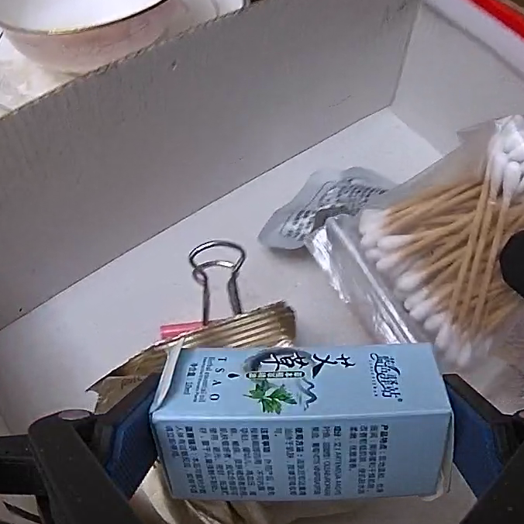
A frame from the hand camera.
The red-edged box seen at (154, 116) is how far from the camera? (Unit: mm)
225 mm.
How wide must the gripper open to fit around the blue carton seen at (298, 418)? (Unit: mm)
38 mm.
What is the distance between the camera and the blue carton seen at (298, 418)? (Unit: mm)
124 mm.
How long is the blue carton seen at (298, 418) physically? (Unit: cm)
6.8 cm.
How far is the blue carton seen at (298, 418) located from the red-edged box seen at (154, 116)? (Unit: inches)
5.8 in.
